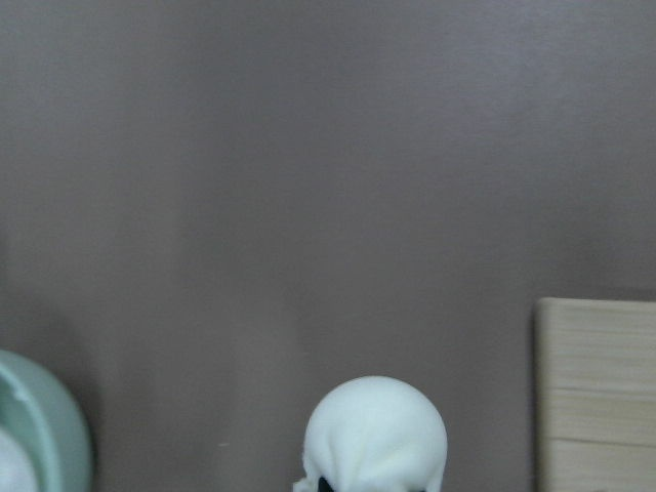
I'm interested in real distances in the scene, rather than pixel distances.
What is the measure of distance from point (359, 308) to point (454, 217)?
7.0cm

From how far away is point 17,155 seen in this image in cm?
29.9

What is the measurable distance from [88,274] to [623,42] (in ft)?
1.05

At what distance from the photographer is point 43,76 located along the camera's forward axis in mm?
300

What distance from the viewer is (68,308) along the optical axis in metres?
0.29

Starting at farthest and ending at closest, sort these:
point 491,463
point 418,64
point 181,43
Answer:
point 181,43, point 418,64, point 491,463

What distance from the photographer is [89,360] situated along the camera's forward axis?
0.28 meters

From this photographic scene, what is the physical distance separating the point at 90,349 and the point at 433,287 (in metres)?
0.20

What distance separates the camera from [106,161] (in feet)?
0.94

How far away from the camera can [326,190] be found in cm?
26.3

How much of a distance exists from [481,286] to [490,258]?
1.5cm

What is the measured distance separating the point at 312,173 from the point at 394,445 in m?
0.16

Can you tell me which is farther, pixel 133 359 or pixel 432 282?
pixel 133 359

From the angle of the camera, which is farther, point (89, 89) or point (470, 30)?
point (89, 89)

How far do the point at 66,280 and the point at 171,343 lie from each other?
0.259 feet

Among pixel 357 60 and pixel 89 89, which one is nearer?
pixel 357 60

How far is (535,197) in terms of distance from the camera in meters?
0.24

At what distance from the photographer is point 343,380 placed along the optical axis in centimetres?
25.4

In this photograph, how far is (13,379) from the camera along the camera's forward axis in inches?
8.92

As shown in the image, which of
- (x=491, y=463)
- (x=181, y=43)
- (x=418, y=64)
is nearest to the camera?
(x=491, y=463)

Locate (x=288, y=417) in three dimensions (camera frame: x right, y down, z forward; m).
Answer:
(-0.022, 0.094, 0.257)

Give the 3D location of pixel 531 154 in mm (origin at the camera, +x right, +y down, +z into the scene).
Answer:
(105, -47, 245)

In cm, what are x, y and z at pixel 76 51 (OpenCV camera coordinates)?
(-15.9, -12.1, 29.7)
